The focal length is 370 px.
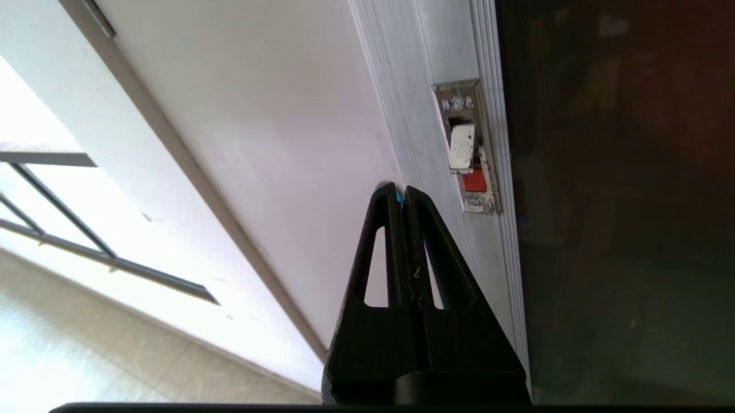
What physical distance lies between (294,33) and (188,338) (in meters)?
2.104

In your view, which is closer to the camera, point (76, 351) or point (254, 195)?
point (254, 195)

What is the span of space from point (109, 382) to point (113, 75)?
203.1cm

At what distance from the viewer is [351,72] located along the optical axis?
0.454 meters

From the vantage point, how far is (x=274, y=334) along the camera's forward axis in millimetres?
1276

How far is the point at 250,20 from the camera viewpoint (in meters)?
0.477

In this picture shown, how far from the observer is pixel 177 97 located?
667 mm

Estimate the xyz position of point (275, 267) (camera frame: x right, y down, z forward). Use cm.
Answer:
(-24.3, 16.2, 97.6)

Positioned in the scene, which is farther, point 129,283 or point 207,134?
point 129,283

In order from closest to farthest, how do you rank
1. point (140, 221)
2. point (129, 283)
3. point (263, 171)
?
point (263, 171), point (140, 221), point (129, 283)

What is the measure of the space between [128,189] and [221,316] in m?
0.657

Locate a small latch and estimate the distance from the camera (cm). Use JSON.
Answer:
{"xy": [468, 149], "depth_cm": 19.6}

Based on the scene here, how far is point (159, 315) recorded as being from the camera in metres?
2.083

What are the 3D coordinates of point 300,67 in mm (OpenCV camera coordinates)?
(-89, -182, 489)

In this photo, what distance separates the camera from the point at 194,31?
54.0 centimetres

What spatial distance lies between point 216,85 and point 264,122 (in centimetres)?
9.6

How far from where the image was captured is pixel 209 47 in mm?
547

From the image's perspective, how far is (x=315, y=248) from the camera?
800 millimetres
